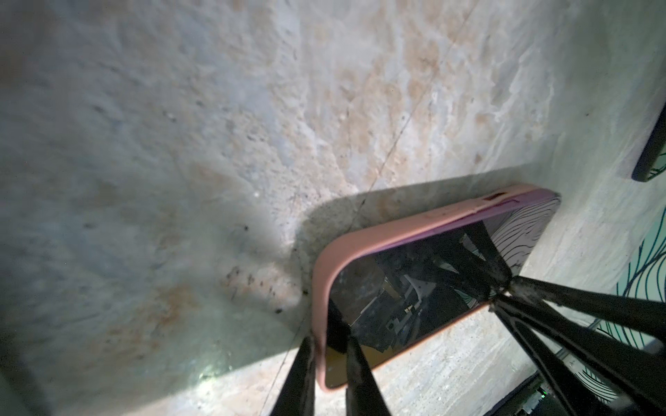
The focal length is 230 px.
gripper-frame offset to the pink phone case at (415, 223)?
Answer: right 3.5 cm, up 4.3 cm and forward 1.9 cm
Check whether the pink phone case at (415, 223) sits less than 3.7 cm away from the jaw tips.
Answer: no
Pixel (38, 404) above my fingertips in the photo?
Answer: no
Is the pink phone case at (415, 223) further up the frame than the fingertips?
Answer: yes
